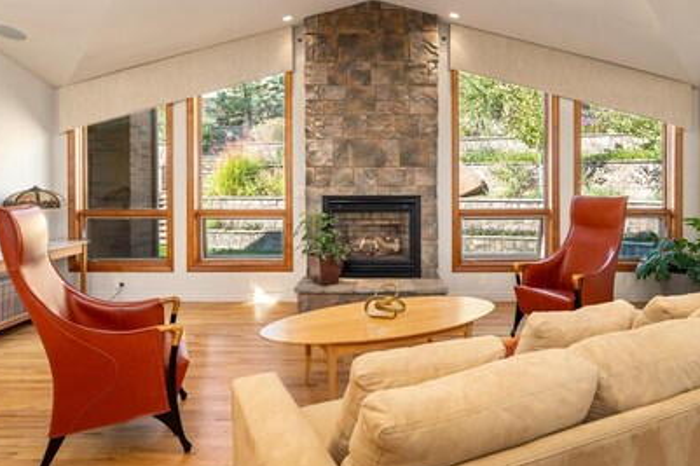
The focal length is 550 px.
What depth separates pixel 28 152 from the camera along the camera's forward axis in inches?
214

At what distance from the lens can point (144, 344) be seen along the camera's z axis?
2615 mm

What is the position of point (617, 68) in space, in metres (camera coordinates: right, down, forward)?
(2.69, -1.66, 5.34)

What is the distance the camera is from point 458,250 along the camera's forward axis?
19.4ft

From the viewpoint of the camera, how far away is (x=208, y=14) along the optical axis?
492 centimetres

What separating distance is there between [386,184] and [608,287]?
95.2 inches

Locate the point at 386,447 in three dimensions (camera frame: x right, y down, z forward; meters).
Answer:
(0.08, 0.43, 1.15)

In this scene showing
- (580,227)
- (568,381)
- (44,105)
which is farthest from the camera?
(44,105)

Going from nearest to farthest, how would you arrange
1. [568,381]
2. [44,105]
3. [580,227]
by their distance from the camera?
1. [568,381]
2. [580,227]
3. [44,105]

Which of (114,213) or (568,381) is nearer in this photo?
(568,381)

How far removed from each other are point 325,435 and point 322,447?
357 millimetres

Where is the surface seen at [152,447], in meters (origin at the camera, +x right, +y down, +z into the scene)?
(-0.95, 1.03, 2.78)

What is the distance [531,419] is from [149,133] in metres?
5.60

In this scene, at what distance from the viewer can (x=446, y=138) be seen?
582cm

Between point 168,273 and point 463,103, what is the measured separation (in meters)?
3.68

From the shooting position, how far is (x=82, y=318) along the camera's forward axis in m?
3.10

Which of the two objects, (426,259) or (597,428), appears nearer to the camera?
(597,428)

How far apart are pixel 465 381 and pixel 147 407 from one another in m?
1.88

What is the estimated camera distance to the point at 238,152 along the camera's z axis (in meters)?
6.00

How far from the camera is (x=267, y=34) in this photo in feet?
18.8

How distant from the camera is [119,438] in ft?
9.49

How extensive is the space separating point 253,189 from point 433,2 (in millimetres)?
2709

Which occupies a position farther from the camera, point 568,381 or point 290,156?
point 290,156
